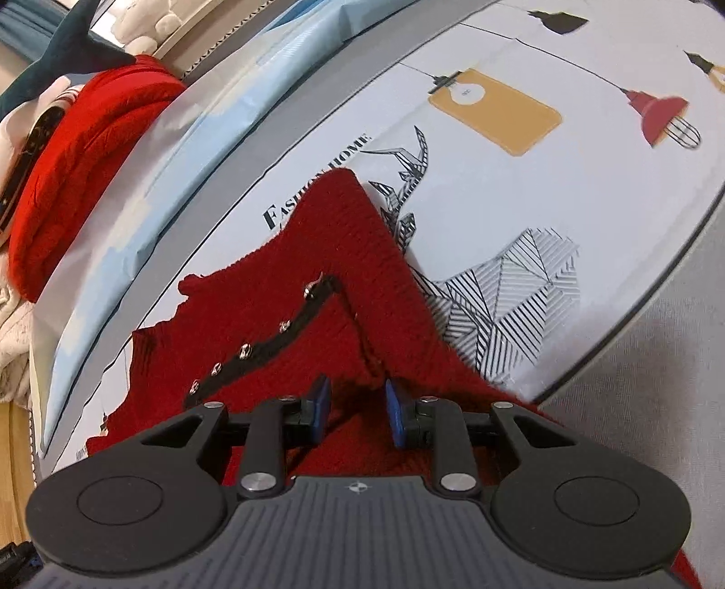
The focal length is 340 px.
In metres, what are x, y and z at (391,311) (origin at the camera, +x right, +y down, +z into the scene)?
(0.015, 0.003, 0.165)

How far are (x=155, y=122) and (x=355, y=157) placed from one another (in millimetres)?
437

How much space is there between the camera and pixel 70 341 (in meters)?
0.52

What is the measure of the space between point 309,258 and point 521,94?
0.21 metres

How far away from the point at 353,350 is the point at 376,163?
6.69 inches

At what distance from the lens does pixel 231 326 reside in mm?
227

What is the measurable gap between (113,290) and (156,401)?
323 millimetres

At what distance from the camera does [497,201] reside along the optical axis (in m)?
0.20

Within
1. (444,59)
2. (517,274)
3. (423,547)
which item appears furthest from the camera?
(444,59)

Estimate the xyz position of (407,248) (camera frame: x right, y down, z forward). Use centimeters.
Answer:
(3.2, -3.9, 22.4)

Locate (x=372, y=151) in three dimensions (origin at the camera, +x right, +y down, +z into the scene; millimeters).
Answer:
(11, -132, 270)

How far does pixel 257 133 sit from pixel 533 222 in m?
0.35

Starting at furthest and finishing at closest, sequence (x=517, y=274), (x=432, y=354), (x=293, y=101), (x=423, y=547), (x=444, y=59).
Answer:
(x=293, y=101) > (x=444, y=59) > (x=517, y=274) > (x=432, y=354) > (x=423, y=547)

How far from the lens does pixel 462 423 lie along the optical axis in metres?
0.08

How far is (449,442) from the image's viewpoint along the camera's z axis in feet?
0.24

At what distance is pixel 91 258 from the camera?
541mm

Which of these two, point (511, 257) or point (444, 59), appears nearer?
point (511, 257)

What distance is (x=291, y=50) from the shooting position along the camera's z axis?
1.208 ft

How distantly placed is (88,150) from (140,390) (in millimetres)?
441

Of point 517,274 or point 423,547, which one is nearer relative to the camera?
point 423,547

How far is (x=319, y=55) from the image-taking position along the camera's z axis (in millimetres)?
361

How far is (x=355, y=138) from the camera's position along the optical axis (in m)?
0.28

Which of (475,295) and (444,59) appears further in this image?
(444,59)
